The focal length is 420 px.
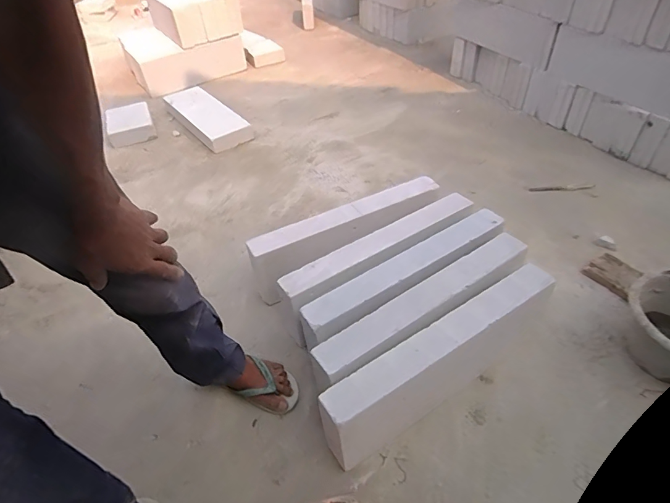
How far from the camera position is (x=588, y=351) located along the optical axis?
1.003 m

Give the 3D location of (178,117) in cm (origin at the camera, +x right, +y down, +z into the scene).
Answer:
(-72.2, -62.1, 192.5)

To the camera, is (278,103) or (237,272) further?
(278,103)

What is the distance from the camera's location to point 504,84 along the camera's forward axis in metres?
1.809

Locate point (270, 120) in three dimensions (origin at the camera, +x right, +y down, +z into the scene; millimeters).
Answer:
(-296, -606, 1921)

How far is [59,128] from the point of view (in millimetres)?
398

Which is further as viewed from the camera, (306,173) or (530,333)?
(306,173)

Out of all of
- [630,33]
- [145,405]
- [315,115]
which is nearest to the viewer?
[145,405]

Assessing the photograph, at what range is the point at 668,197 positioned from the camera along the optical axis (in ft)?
4.413

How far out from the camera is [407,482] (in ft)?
2.748

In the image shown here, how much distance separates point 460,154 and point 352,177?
0.446m

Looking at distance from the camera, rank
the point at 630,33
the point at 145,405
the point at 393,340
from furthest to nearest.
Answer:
1. the point at 630,33
2. the point at 145,405
3. the point at 393,340

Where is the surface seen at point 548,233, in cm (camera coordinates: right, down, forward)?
(66.4, -5.5, 129.3)

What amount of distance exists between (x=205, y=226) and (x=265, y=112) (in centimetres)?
84.1

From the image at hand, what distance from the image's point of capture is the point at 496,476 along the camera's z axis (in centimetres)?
83.2

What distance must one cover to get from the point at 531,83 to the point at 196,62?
1.636 meters

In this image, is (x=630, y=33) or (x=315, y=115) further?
(x=315, y=115)

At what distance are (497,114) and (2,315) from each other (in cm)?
192.3

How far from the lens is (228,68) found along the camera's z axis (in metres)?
2.233

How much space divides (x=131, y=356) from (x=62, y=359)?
0.176m

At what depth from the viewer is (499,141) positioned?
1.680 metres

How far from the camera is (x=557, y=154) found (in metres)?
1.586

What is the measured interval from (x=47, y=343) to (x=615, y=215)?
171.1 cm
